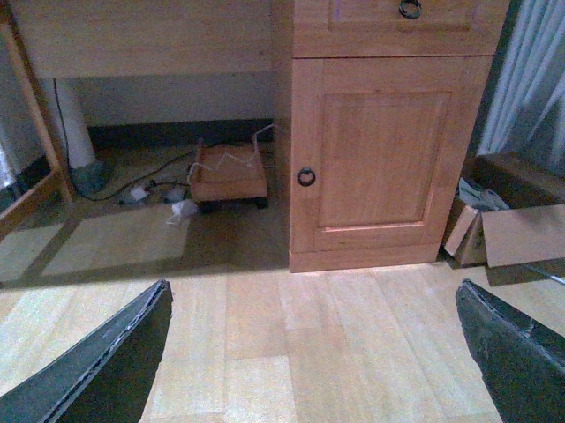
Q1. Which of these is closer to the viewer: the point at [349, 357] or the point at [174, 253]?
A1. Pretty sure it's the point at [349, 357].

Q2. Going by depth from the camera, is the point at [191, 227] the nearer one relative to the point at [369, 253]? Return a boolean.
A2. False

Q3. Please identify which of the point at [256, 373] and the point at [82, 319] is nearest the camera.
A3. the point at [256, 373]

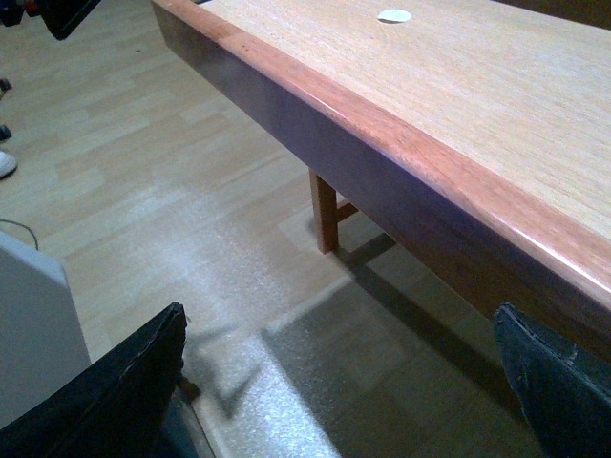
Q4. Which of these is closer to the viewer: the point at [277, 95] or the point at [443, 191]?
A4. Pretty sure it's the point at [443, 191].

Q5. Going by depth from the camera, is the point at [495, 66] the nearer one relative to the point at [221, 265]? Return a boolean.
A5. True

Q6. Please identify which of the point at [422, 332] and the point at [594, 380] is nearest the camera.
A6. the point at [594, 380]

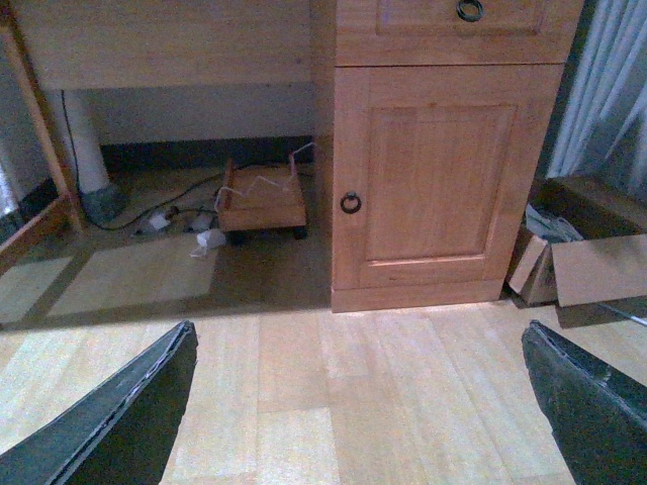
Q7. Which of these is closer to the viewer: the point at [592, 455] or the point at [31, 94]?
A7. Pretty sure it's the point at [592, 455].

Q8. Going by depth from the camera, is the point at [366, 441] the nearer one relative to the point at [604, 365]? Return a boolean.
A8. False

Q9. Please identify which of the point at [123, 289] and the point at [422, 77] is nearest the camera.
A9. the point at [422, 77]

